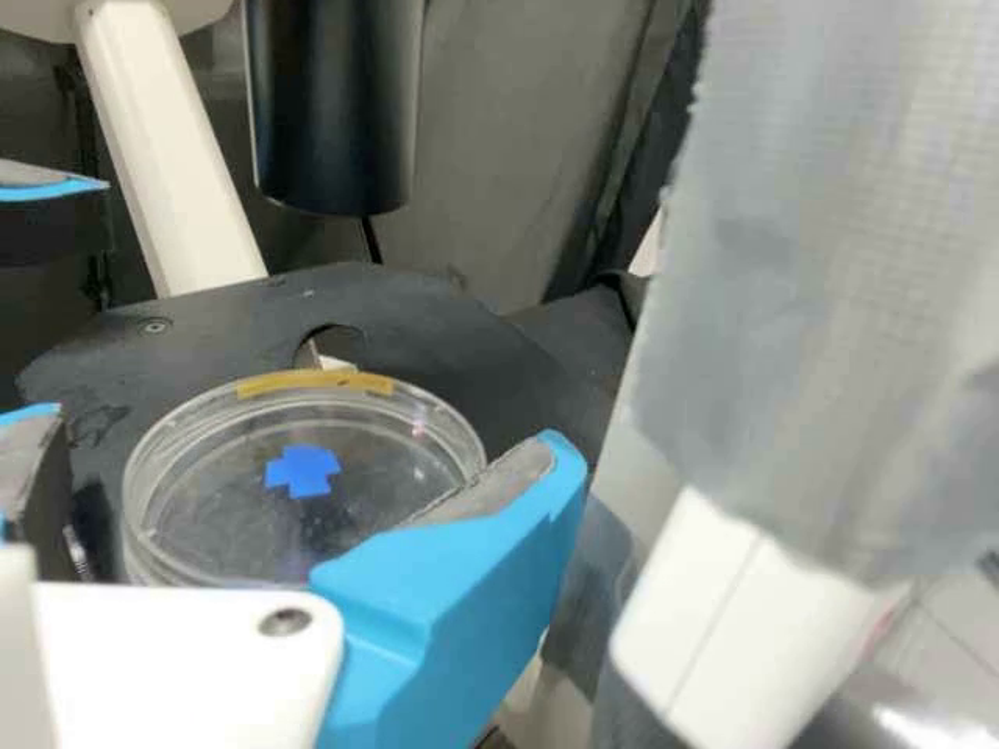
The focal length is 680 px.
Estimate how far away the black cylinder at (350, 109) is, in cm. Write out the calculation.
True span ~ 4.4 cm
Opposite edges: (250, 109), (415, 109)
Span in pixels = 415 - 250 = 165 px
Distance from the camera = focal length * true span / span in pixels = 680 * 4.4 / 165 = 18.1 cm
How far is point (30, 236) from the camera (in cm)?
23.3
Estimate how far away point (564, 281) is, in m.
1.16
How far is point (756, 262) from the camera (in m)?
0.07
